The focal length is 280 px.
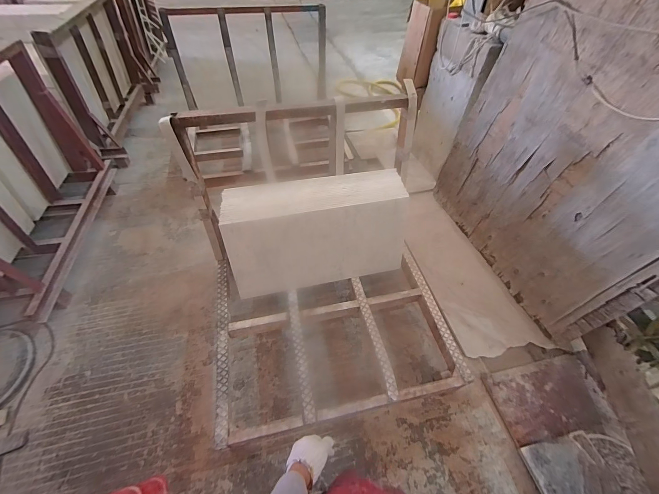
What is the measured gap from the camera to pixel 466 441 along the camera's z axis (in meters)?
1.130

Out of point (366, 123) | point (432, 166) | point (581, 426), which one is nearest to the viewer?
point (581, 426)

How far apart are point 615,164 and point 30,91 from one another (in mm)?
2615

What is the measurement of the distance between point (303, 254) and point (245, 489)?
35.11 inches

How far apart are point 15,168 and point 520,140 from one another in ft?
7.867

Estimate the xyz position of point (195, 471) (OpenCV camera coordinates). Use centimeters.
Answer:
(-49.7, 83.2, 105.1)

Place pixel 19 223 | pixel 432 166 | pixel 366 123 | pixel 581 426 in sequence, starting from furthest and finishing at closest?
pixel 366 123
pixel 432 166
pixel 19 223
pixel 581 426

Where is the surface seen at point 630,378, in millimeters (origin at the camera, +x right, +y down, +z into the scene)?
(1120, 490, 1056)

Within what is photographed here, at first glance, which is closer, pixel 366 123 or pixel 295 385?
pixel 295 385

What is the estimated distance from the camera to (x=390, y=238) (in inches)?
53.46

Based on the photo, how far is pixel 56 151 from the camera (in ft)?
5.333

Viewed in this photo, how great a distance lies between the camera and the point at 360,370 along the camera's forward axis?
4.302 feet

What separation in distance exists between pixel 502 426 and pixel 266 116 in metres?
1.548

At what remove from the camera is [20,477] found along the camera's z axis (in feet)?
3.306

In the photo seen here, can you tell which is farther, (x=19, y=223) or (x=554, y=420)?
(x=19, y=223)

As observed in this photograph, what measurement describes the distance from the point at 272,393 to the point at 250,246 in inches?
25.21

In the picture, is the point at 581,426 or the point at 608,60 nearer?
the point at 608,60

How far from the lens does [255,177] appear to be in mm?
1914

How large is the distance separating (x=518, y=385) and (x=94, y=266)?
2.125 meters

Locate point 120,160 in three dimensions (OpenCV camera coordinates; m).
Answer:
(-1.505, -0.626, 2.050)

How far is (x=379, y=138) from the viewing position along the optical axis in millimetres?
2507

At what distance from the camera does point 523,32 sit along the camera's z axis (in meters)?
1.255

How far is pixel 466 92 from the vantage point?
1.610 meters
